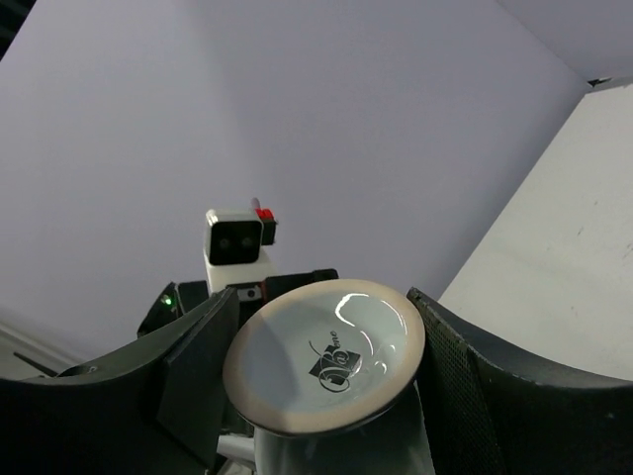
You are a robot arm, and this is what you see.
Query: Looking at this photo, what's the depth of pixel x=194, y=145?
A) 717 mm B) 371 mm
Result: A
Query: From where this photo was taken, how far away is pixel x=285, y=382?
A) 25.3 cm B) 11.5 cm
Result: B
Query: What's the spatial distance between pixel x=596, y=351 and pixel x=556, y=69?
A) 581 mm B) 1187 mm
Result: A
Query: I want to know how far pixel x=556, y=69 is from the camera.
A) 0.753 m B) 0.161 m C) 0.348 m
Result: A
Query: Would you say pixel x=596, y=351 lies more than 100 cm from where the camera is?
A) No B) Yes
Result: A
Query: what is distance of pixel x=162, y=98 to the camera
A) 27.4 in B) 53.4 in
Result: A
